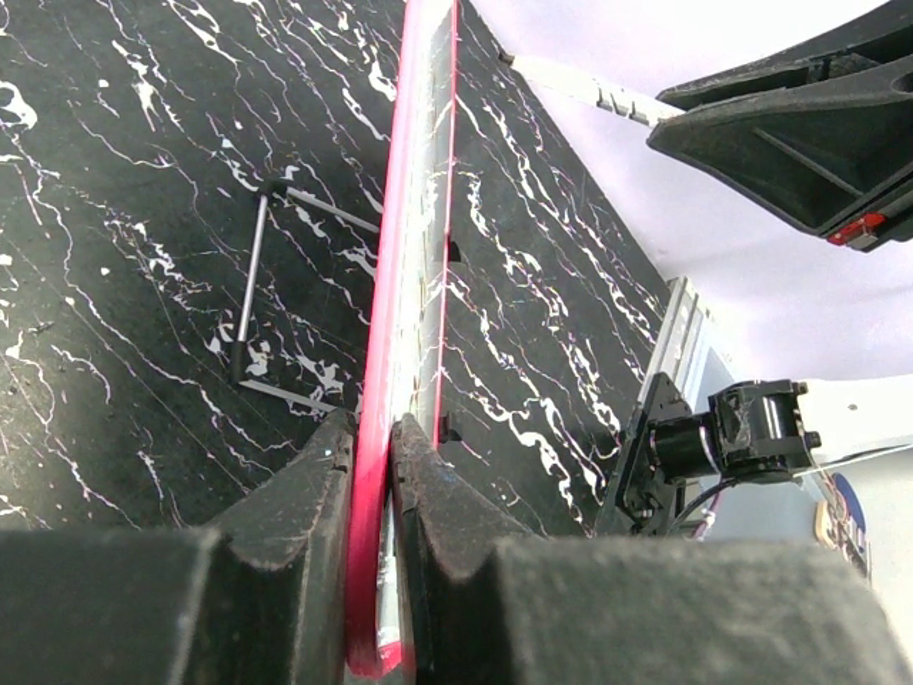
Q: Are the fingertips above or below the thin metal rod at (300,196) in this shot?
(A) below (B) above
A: A
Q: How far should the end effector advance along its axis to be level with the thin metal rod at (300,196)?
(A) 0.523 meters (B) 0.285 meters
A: B
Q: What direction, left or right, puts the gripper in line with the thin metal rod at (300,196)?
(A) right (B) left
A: B
